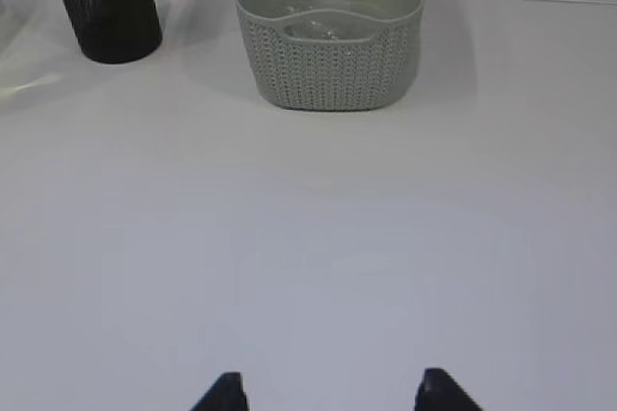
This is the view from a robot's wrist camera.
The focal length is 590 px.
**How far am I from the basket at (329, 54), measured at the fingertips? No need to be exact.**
Roughly 39 cm

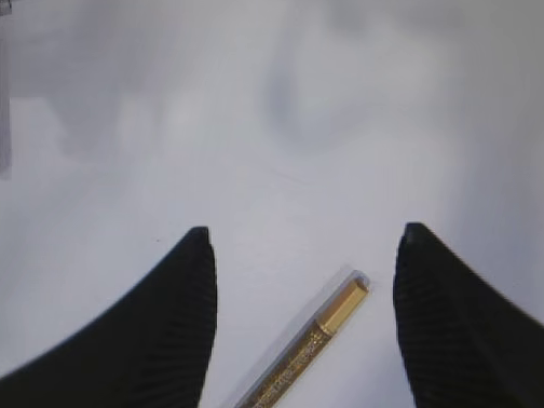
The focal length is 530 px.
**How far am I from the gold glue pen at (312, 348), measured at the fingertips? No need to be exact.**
Roughly 21 cm

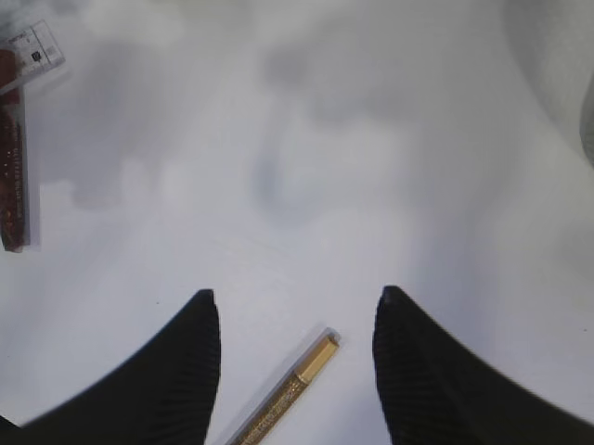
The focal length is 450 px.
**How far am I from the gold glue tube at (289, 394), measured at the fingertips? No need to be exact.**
Roughly 21 cm

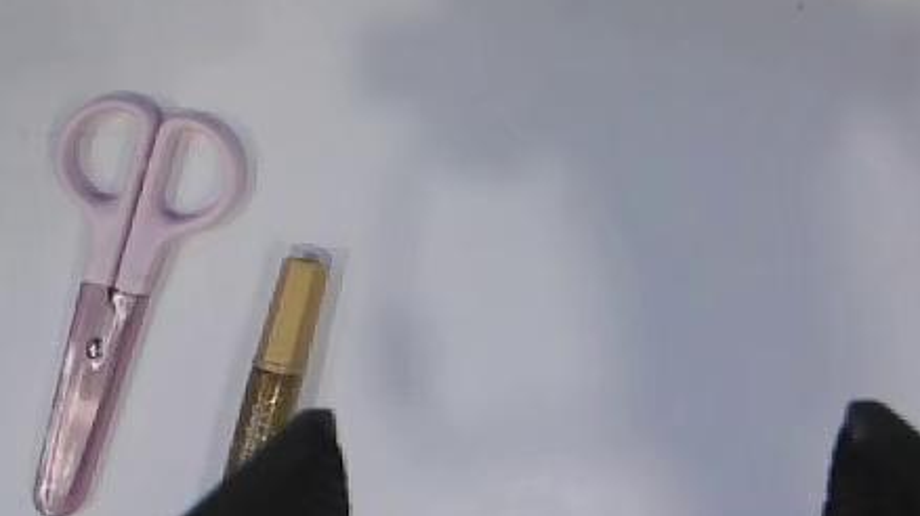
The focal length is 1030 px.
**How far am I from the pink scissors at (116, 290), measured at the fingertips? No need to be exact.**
Roughly 22 cm

